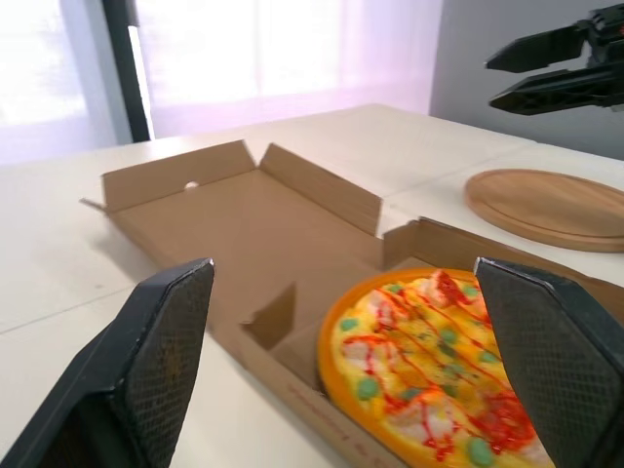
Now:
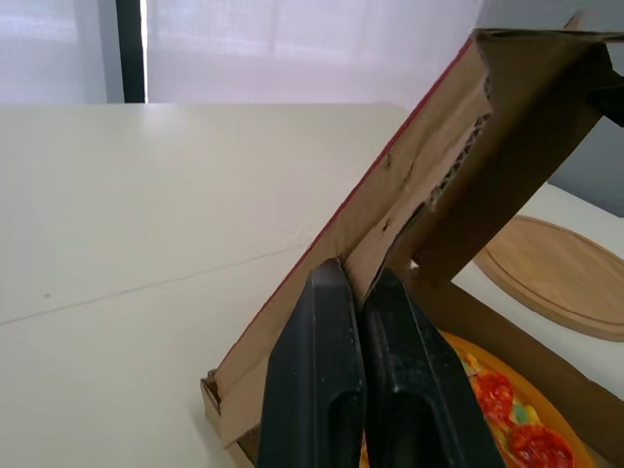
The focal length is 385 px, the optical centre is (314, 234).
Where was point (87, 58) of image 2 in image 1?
[96, 117]
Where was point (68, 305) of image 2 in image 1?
[114, 292]
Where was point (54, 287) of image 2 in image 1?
[100, 281]
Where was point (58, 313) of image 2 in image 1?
[106, 298]
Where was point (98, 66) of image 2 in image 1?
[107, 122]
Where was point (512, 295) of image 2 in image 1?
[510, 231]
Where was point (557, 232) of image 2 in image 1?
[549, 176]
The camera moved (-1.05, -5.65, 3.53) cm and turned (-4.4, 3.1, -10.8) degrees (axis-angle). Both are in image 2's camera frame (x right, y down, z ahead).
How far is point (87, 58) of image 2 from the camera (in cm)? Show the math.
In image 1: (96, 117)
Lens distortion: small
Corrected for the turn = (96, 117) rotated by (4.4, -3.1, 10.8) degrees = (91, 36)
Shift in y = 36 - 58 = -22 px
Pixels from centre = 36 - 234 = -198 px
Depth = (focal length × move down - pixels from centre × move ahead) / shift = (385 × (-5.65) - (-198) × 3.53) / (-22) = (-2175.25 - (-698.94)) / (-22) = -1476.31 / (-22) = 67.1 cm
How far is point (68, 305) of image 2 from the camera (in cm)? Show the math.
In image 1: (114, 292)
Lens distortion: small
Corrected for the turn = (114, 292) rotated by (4.4, -3.1, 10.8) degrees = (83, 222)
Shift in y = 222 - 305 = -83 px
Pixels from centre = 222 - 234 = -12 px
Depth = (focal length × move down - pixels from centre × move ahead) / shift = (385 × (-5.65) - (-12) × 3.53) / (-83) = (-2175.25 - (-42.36)) / (-83) = -2132.89 / (-83) = 25.7 cm
